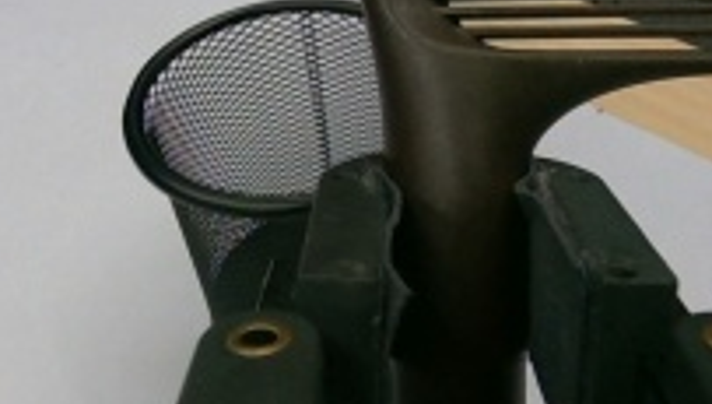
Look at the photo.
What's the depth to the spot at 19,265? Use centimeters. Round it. About 30 cm.
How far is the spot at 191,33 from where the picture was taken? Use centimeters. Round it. About 23 cm.
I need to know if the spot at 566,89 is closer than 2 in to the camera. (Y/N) N.
